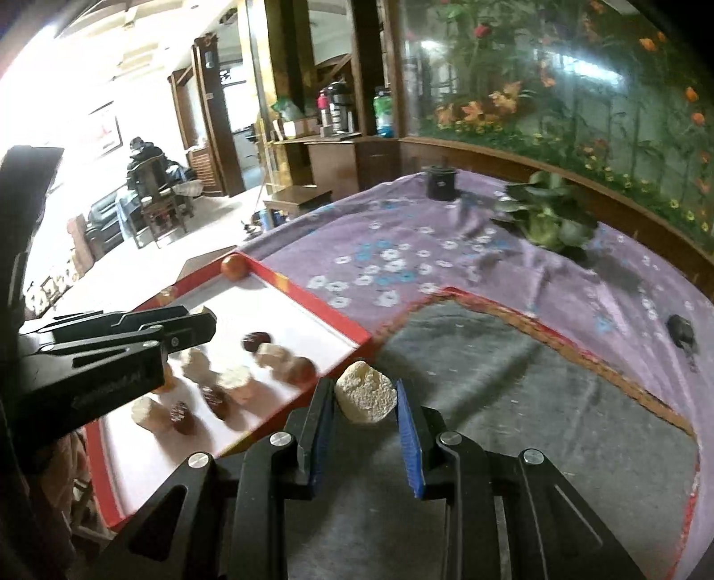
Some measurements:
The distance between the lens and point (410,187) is 53 cm.
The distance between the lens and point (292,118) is 154 cm.
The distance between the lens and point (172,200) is 229 cm.
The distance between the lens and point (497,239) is 37 cm.
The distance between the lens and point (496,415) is 18 cm.
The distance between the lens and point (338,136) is 140 cm.
